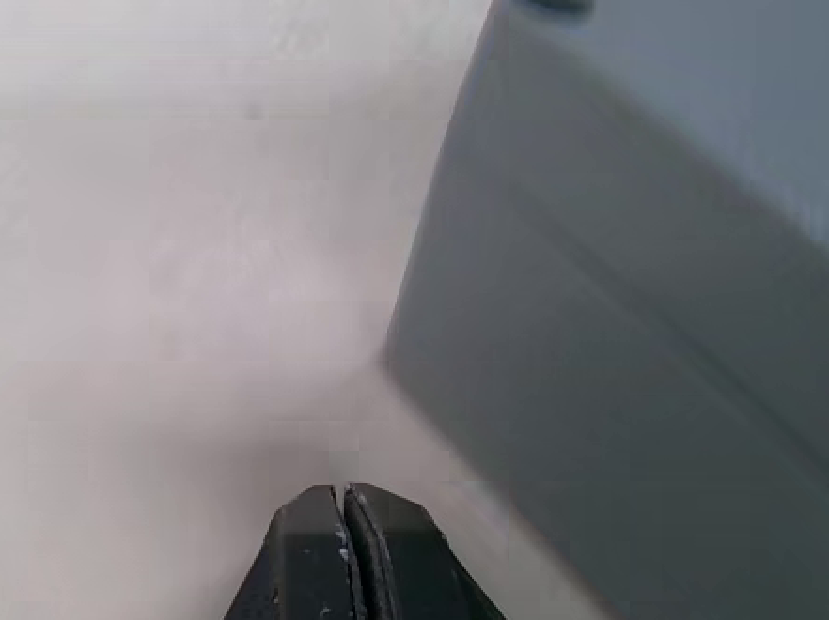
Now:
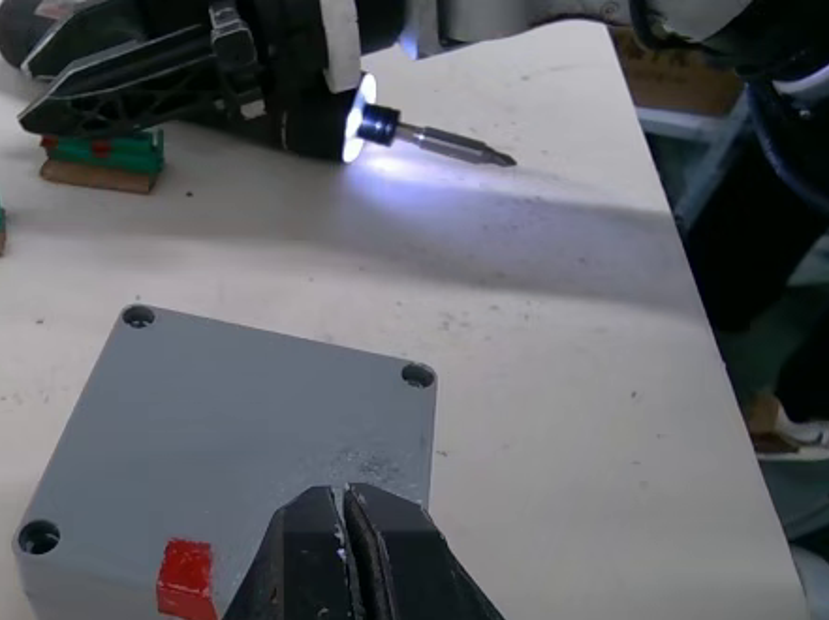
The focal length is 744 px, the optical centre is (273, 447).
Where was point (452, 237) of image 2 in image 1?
out of view
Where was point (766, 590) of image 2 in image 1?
out of view
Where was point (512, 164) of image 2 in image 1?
out of view
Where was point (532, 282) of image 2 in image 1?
out of view
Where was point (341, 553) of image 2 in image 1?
on the gripper
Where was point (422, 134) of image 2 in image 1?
out of view
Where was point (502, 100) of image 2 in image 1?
out of view
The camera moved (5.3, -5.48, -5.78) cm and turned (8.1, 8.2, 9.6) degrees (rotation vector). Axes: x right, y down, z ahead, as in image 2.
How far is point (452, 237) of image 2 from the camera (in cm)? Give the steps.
Match in image 1: out of view, so can't triangulate
Estimated depth ≈ 30.2 cm
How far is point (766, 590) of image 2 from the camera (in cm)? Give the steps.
Match in image 1: out of view, so can't triangulate
Estimated depth ≈ 21.4 cm
